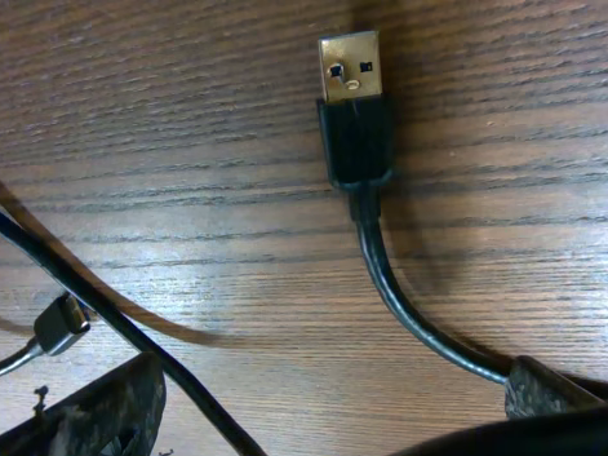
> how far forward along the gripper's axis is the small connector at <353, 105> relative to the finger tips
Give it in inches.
0.7
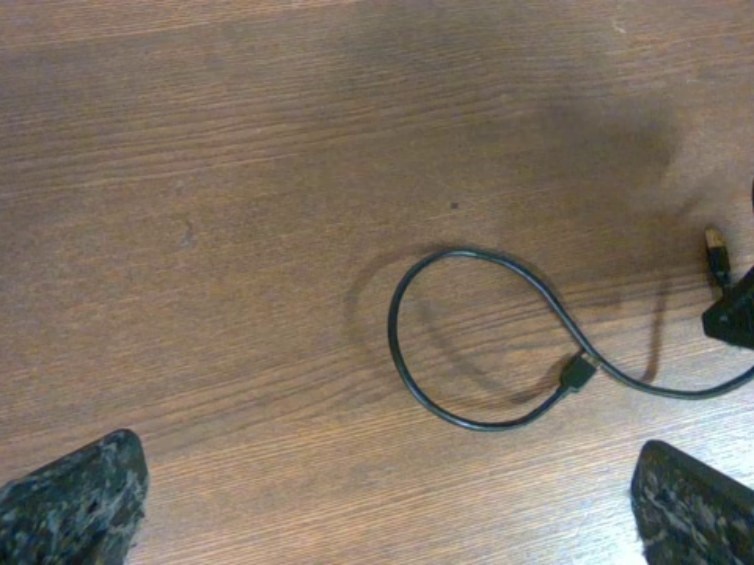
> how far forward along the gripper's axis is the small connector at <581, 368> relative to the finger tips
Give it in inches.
8.0
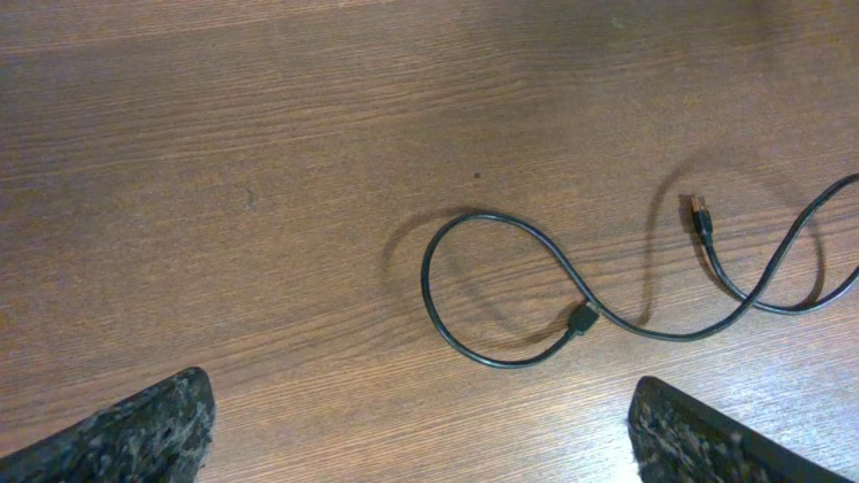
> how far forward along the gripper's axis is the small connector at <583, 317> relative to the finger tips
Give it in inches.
8.0
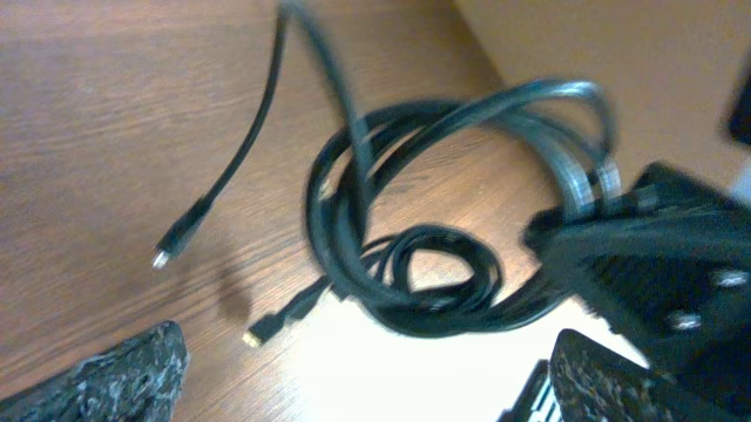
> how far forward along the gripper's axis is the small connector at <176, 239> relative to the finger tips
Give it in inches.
8.2
